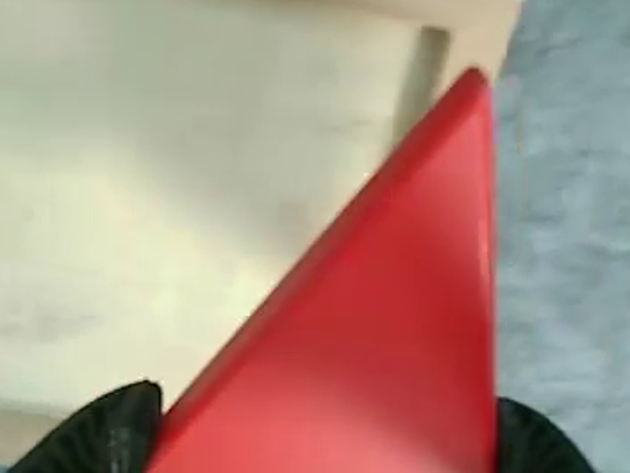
How much extra depth does pixel x=520, y=33 have over the large red triangle at x=368, y=384 (cm)? Answer in a sentence.
Pixel x=520, y=33 is farther by 3.8cm.
How far off is pixel x=529, y=129 from whoever took this picture (cm)? Answer in a sentence.
It's about 14.9cm away.
Let me know the depth of pixel x=523, y=266. [cm] Answer in a sentence.
Pixel x=523, y=266 sits about 16.3cm away.
What's the range from the camera to pixel x=81, y=263 (cm)? Answer in a sentence.
Pixel x=81, y=263 sits about 15.7cm away.
Tell me the distance from the viewpoint to pixel x=620, y=213. [cm] Tell me briefly.
Somewhere near 15.8cm.
Quick one: depth of pixel x=523, y=47 (cm)? Tell me briefly.
Looks like 14.2cm.
How far off is pixel x=24, y=315 from whoever took this picture (cm)? Tell me briefly.
16.3cm from the camera.
